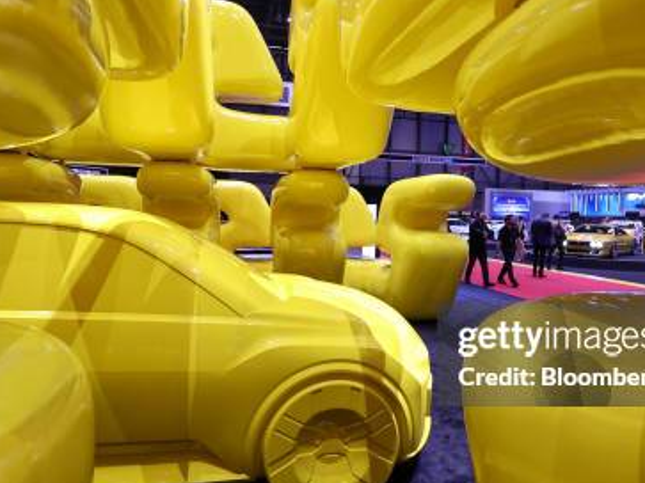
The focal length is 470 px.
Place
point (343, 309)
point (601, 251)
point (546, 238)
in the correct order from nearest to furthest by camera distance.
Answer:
point (343, 309), point (546, 238), point (601, 251)

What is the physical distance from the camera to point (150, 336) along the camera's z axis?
127 cm

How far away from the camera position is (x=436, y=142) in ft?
47.8

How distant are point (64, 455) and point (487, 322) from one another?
0.51 m

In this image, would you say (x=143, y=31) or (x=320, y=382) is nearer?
(x=143, y=31)

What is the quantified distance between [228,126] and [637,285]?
5543 mm

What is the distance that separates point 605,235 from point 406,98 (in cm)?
968

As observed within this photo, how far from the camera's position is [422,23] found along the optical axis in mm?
624

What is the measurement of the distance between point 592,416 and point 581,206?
15346mm

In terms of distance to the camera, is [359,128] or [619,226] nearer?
[359,128]

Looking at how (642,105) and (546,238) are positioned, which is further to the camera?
(546,238)

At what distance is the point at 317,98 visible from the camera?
2.02 m

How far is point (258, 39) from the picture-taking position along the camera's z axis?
287cm

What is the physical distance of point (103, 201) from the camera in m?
4.23

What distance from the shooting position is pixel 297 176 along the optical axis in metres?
2.59

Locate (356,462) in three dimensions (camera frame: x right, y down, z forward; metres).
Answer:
(0.10, 0.65, 1.39)

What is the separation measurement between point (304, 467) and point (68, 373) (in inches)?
40.1

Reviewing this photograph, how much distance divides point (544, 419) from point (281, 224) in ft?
7.56

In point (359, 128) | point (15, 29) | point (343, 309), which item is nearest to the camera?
point (15, 29)

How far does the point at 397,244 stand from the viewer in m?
3.56

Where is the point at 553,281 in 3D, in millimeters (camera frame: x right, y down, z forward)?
(3206, 545, 6346)

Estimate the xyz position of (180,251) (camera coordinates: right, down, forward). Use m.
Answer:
(-0.41, 0.03, 1.39)

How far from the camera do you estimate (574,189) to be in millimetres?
14717
